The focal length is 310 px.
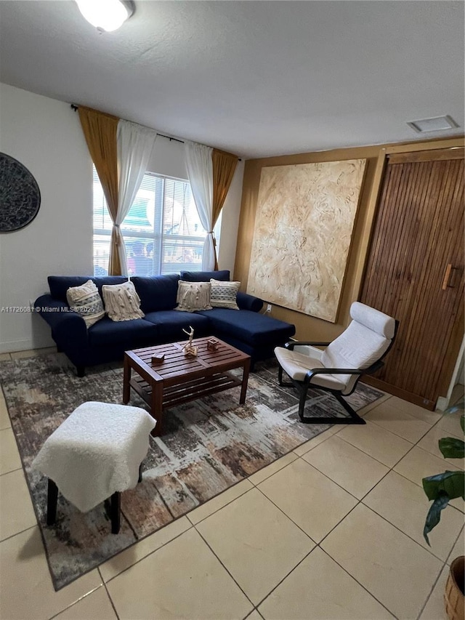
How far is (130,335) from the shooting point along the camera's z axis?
3.13 metres

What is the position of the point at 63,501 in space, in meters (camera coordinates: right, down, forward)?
(-0.90, 1.02, 1.69)

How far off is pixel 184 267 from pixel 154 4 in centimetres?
319

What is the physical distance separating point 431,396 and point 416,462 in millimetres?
1020

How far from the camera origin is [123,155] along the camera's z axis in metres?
3.57

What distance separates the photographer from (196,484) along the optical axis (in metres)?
1.88

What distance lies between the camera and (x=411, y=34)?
1.57 metres

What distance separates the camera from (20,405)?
2430 millimetres

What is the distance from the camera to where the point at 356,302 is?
3150 mm

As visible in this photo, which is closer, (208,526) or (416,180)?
(208,526)

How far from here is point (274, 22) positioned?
158 centimetres

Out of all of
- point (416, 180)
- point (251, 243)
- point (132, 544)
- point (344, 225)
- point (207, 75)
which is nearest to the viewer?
point (132, 544)

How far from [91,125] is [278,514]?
12.5 feet

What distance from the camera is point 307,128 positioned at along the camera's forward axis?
3.05 meters

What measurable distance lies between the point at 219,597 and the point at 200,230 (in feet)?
13.4

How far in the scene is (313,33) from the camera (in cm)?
163

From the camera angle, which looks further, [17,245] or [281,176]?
[281,176]

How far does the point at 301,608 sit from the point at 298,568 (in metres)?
0.16

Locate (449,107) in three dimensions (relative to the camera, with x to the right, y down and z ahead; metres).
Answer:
(1.57, -1.46, 2.28)

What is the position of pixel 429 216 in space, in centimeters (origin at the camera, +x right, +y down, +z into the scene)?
(185, -87, 296)

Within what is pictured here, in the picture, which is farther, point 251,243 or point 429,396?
point 251,243

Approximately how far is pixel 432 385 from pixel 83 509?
3.08 meters

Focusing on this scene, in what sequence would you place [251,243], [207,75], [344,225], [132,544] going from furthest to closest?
[251,243], [344,225], [207,75], [132,544]
